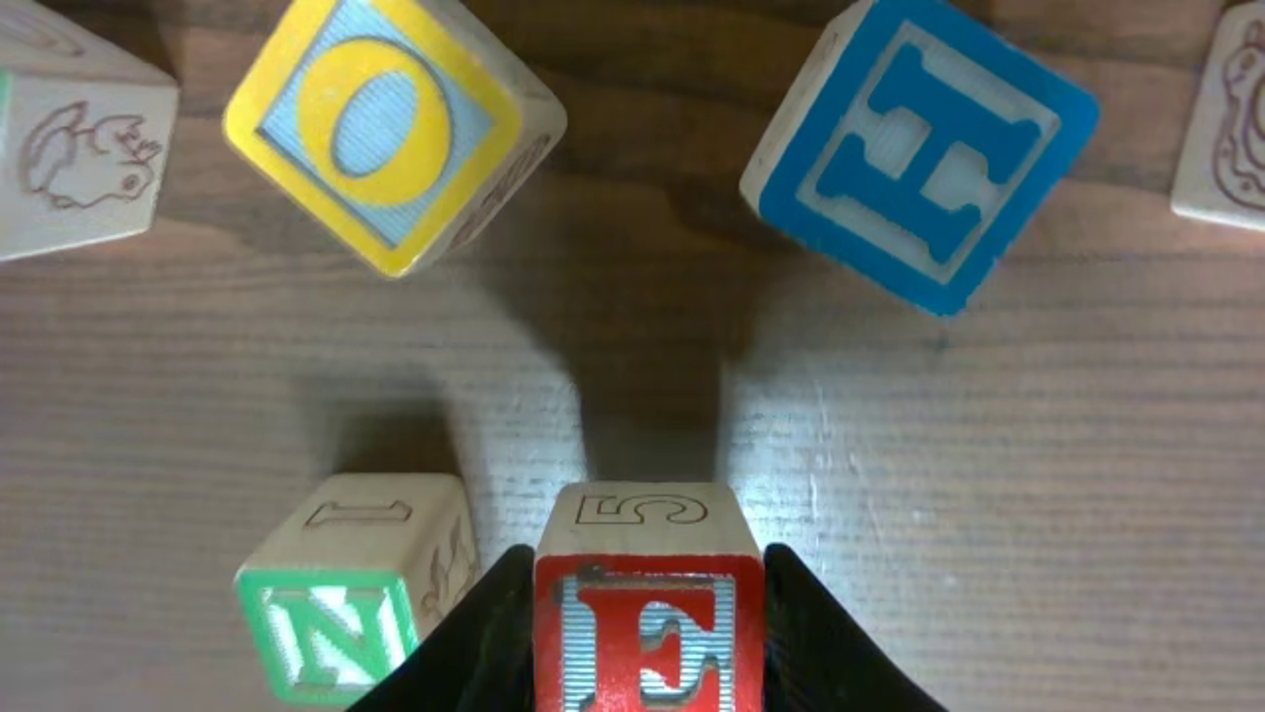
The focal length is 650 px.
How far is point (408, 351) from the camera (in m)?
0.123
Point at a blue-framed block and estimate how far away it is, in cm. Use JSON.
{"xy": [945, 129], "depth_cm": 7.5}
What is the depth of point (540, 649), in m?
0.081
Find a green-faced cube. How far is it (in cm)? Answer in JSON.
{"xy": [362, 570], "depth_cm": 10.6}
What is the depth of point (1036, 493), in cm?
12.4
